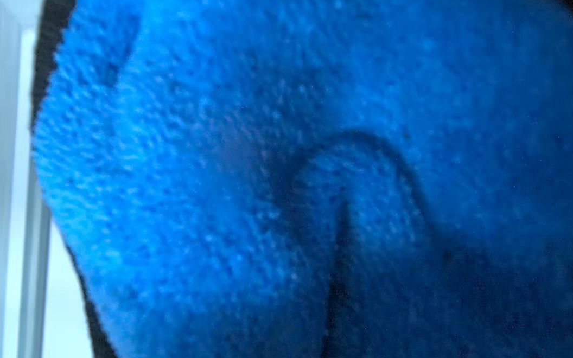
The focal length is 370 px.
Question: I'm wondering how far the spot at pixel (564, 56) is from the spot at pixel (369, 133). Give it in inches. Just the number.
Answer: 1.8

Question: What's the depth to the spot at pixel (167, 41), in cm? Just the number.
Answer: 7.6

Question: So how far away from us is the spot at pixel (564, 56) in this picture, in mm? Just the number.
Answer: 96

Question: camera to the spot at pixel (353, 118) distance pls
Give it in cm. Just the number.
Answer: 8.4

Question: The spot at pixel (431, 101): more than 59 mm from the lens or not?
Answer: yes

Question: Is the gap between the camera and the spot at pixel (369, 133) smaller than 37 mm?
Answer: no

